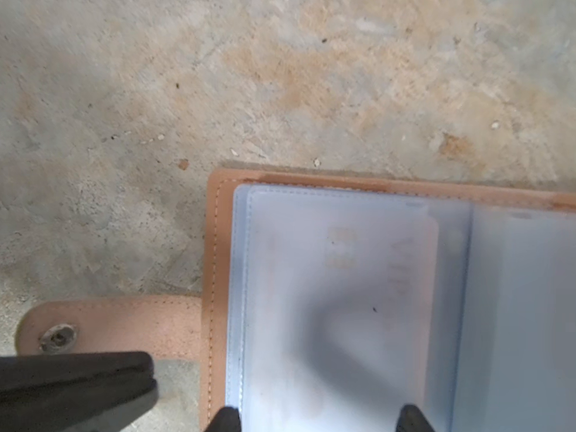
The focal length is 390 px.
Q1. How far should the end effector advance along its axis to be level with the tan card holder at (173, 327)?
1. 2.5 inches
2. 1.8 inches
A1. 2

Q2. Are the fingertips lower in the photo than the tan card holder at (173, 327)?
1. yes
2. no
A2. 1

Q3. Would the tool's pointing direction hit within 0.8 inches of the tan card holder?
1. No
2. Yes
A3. 1

